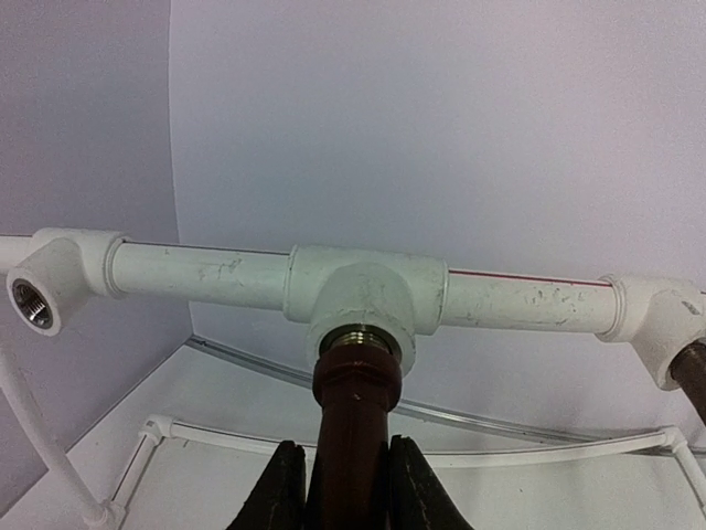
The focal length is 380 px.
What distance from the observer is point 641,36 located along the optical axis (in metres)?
0.30

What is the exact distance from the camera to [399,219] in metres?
0.51

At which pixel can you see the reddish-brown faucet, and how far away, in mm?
(355, 387), 99 mm

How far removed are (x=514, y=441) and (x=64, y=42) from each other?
87.3cm

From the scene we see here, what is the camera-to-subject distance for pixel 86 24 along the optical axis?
0.35 metres

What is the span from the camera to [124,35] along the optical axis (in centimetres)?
41.8

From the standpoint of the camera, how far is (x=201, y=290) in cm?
15.3

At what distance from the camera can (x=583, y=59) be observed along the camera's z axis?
0.34 meters

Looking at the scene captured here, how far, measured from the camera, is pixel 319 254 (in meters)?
0.16

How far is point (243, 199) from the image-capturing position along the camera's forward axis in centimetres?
58.0

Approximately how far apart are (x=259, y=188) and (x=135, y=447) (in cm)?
43.0

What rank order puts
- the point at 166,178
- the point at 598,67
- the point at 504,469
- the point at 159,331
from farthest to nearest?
the point at 159,331
the point at 166,178
the point at 504,469
the point at 598,67

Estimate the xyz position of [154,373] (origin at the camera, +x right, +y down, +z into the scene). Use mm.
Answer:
(-349, 198, 622)

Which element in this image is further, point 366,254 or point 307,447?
point 307,447

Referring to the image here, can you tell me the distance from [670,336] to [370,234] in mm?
437

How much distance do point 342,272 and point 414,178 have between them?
0.36 m

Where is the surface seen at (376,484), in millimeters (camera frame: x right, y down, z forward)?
(7, 49, 75)

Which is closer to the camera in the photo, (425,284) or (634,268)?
(425,284)
